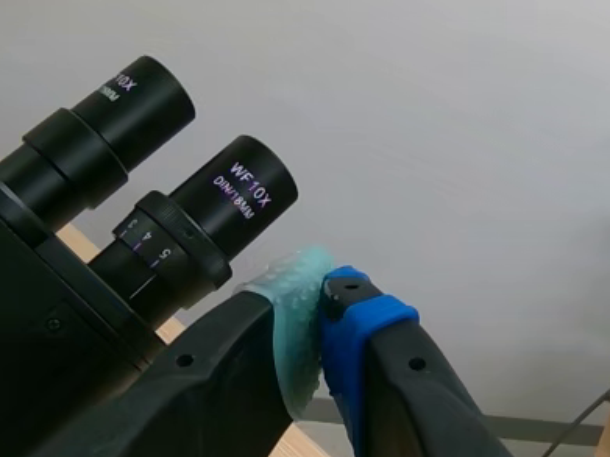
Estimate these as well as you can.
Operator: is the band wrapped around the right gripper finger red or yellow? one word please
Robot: blue
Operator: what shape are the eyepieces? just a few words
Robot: short cylinders
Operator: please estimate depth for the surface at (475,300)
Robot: 132 cm
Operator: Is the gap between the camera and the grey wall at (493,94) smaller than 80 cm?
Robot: no
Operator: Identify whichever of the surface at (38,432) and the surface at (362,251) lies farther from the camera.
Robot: the surface at (362,251)
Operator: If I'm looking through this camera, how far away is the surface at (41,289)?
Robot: 17 cm
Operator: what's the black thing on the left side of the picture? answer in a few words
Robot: a binocular microscope
